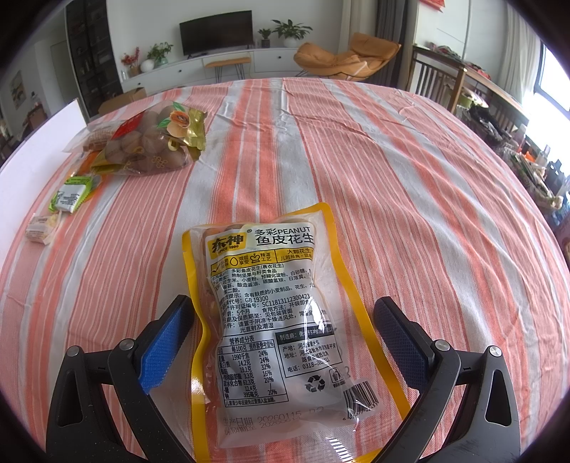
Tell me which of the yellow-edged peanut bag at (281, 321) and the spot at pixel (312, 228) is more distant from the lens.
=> The spot at pixel (312, 228)
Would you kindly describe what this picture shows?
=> A clear snack packet with yellow edges and Chinese text lies on a striped surface between two dark gripper fingers, with several other packets further back and furniture in the background.
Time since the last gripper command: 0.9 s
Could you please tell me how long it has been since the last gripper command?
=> It has been 0.9 s since the last gripper command.
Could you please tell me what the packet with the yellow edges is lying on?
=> It is lying on a striped surface with reddish and pale bands.
